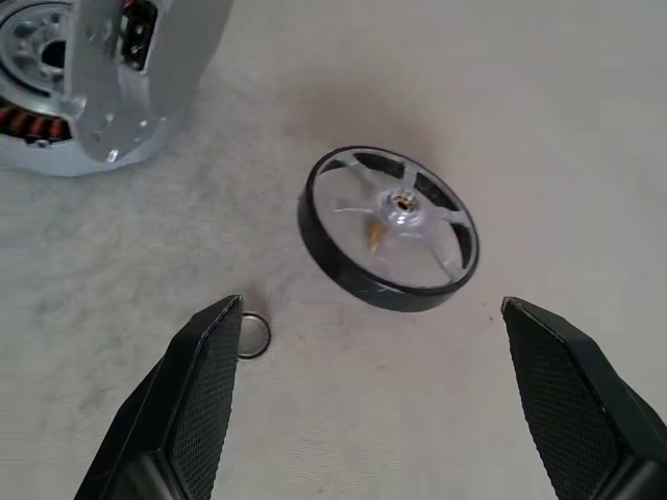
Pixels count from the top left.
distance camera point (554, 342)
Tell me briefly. Estimated at 3.2 inches.
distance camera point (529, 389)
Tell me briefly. Estimated at 3.5 inches.
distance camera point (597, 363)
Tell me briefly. Estimated at 2.9 inches.
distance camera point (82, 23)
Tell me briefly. Estimated at 5.1 inches.
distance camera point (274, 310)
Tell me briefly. Estimated at 7.7 inches.
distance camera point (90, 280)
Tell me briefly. Estimated at 7.3 inches.
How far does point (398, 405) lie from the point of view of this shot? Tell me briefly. 7.5 inches, roughly.
